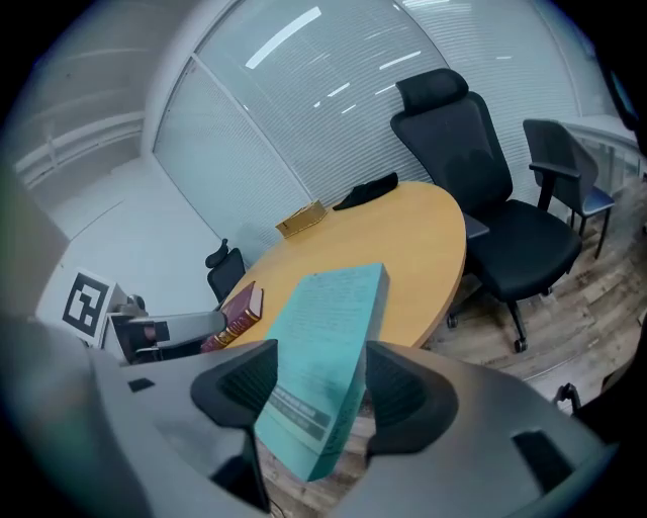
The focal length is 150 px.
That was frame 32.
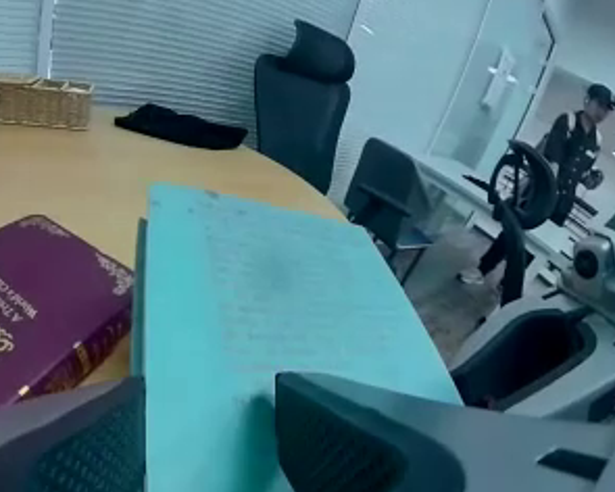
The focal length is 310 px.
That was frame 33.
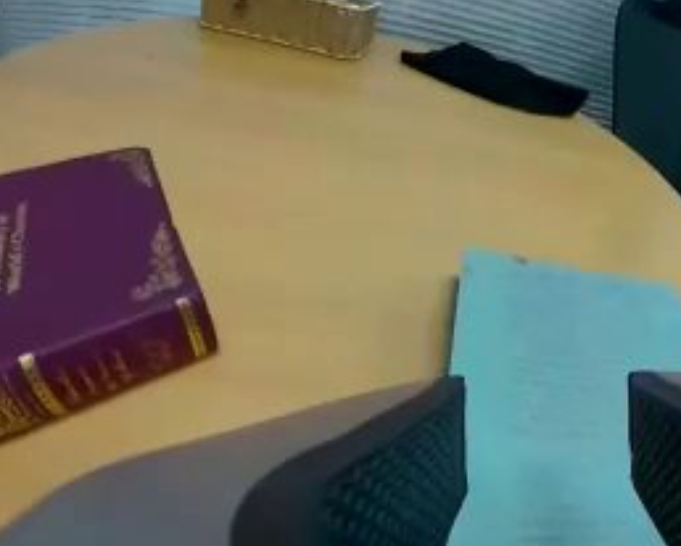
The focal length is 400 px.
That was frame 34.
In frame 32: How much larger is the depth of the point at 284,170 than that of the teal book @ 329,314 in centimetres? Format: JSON {"estimate_cm": 65.2}
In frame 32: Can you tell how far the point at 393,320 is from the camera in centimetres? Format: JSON {"estimate_cm": 16.8}
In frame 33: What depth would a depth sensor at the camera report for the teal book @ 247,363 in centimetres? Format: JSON {"estimate_cm": 11.0}
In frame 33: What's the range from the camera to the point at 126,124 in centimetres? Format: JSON {"estimate_cm": 63.1}
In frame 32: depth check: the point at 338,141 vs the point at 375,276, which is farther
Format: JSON {"estimate": "point at 338,141"}
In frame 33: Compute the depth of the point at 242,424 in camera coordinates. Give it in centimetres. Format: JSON {"estimate_cm": 9.8}
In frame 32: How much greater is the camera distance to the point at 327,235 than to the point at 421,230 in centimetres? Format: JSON {"estimate_cm": 26.9}
